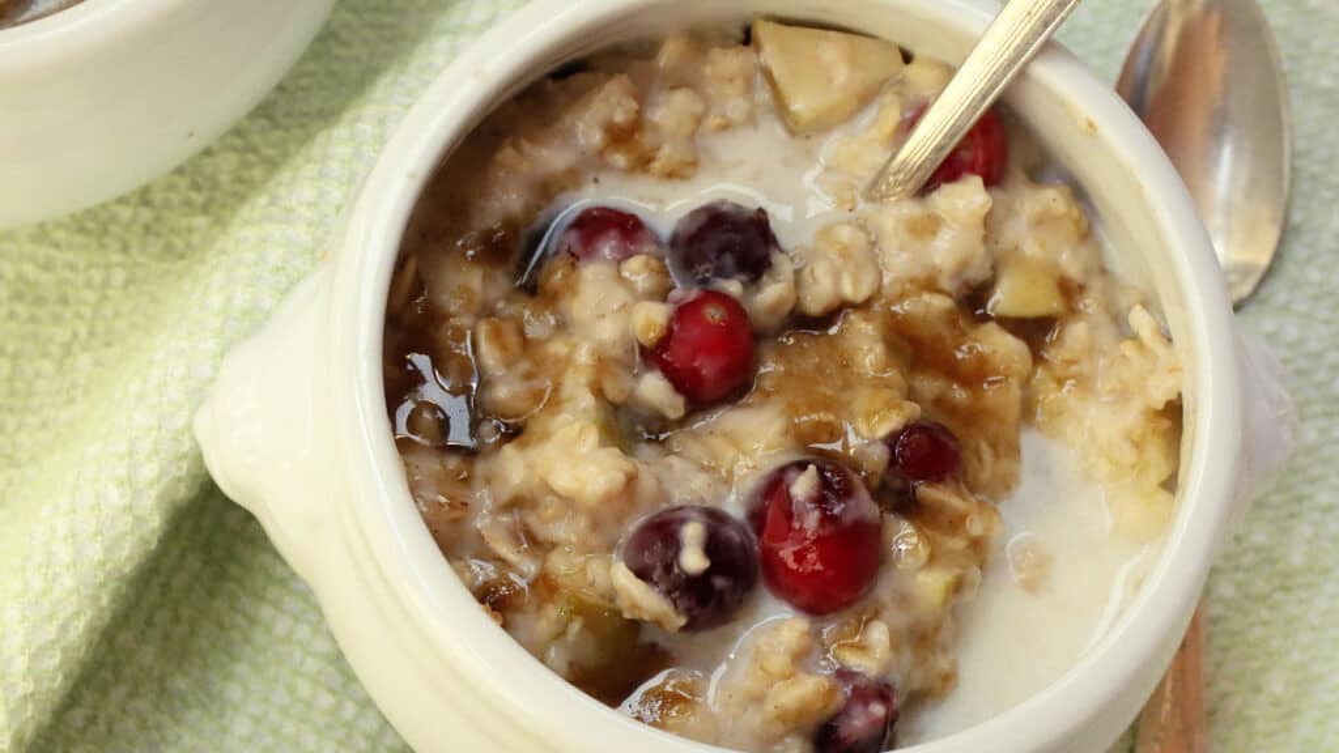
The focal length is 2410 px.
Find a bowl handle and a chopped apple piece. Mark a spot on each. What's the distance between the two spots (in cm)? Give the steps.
Bowl handle: at (277, 426), depth ≈ 30.3 cm
Chopped apple piece: at (823, 71), depth ≈ 31.7 cm
Difference across the image ≈ 8.4 cm
Depth difference = 31.7 − 30.3 = 1.4 cm
Total distance = √(difference across the image² + depth difference²) = √(8.4² + 1.4²) = 8.5 cm
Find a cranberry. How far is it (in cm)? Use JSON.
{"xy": [817, 535], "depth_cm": 28.7}
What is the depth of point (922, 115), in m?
0.31
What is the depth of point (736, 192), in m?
0.31
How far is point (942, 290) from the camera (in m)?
0.31
